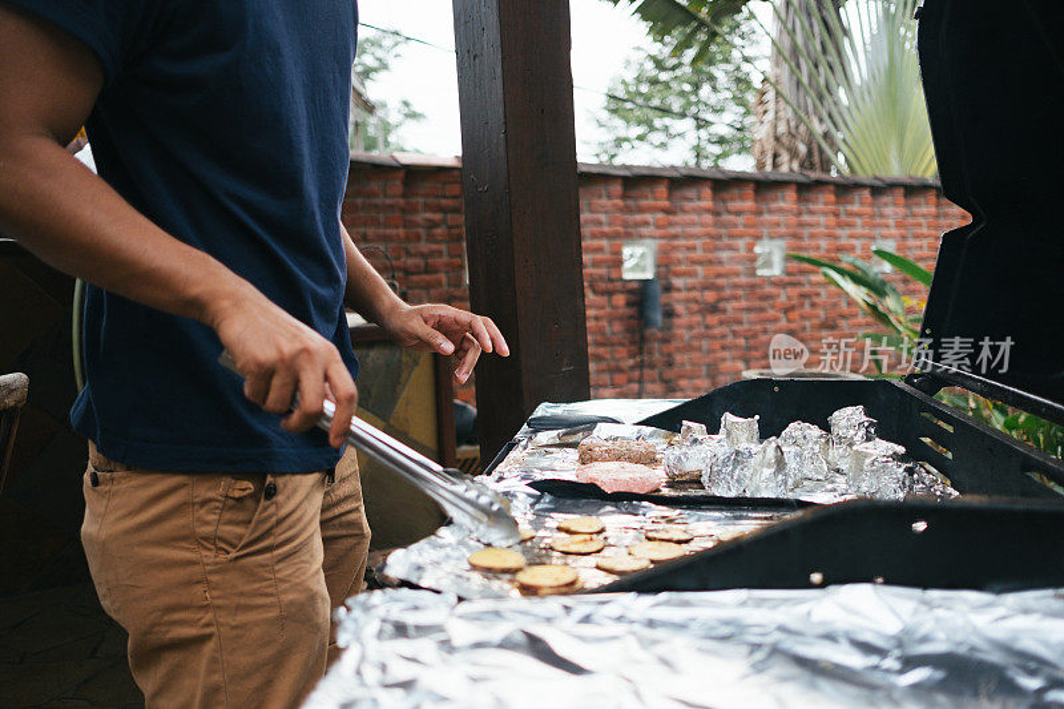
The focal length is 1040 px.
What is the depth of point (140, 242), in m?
1.078
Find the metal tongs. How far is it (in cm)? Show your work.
Pixel: (428, 478)
Endpoints: (224, 353), (519, 536)
Size in the image = √((519 - 224)² + (536 - 353)²) = 347 px
Actual size ≈ 38.0 cm
Depth = focal length · actual size / size in the image = 1040 · 38.0 / 347 = 113.9 cm
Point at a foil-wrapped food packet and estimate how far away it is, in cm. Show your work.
Pixel: (847, 434)
Endpoints: (833, 468), (862, 406)
Size in the image = √((862 - 833)² + (468 - 406)²) = 68 px
Actual size ≈ 10.4 cm
Depth = focal length · actual size / size in the image = 1040 · 10.4 / 68 = 159.1 cm
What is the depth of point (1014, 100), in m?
1.473
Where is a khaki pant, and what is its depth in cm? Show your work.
Pixel: (225, 576)
Endpoints: (87, 555), (355, 592)
Size in the image = √((355 - 87)² + (592 - 555)²) = 271 px
Actual size ≈ 32.6 cm
Depth = focal length · actual size / size in the image = 1040 · 32.6 / 271 = 125.1 cm
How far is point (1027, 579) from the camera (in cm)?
95.8
